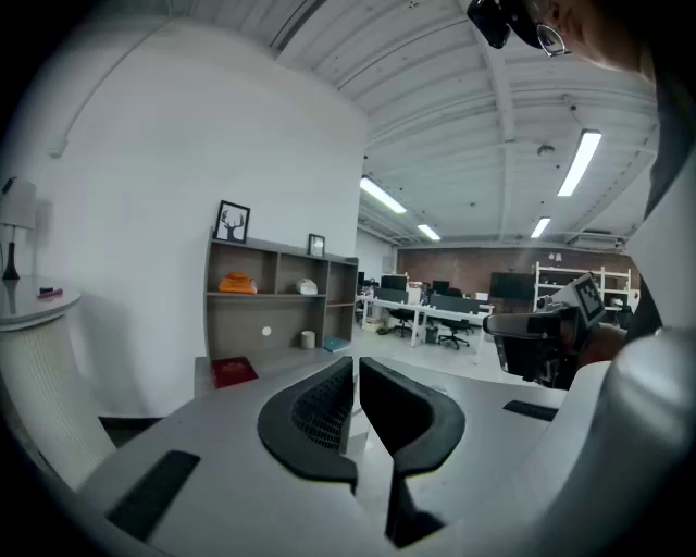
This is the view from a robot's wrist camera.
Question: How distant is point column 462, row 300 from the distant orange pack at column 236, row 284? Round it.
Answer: 2.9 m.

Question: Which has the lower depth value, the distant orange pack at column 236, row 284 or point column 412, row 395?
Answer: Point column 412, row 395.

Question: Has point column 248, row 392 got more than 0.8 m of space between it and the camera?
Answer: No.

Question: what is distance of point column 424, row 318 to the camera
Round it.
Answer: 3.2 m.

